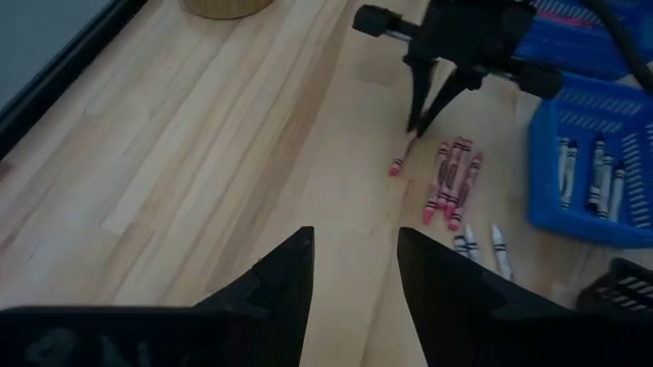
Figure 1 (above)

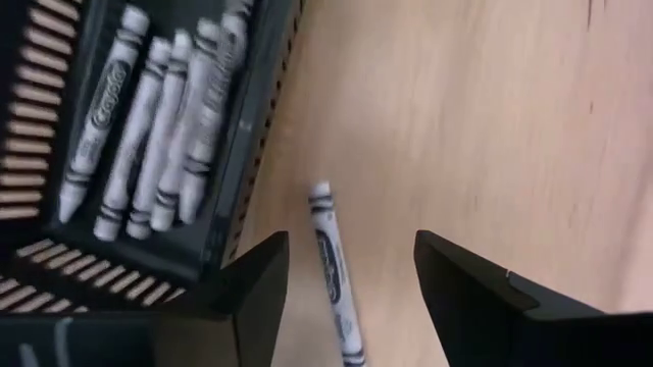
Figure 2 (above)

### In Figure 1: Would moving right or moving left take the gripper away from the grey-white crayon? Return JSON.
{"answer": "left"}

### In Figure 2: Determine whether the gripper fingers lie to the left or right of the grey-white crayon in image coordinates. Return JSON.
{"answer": "right"}

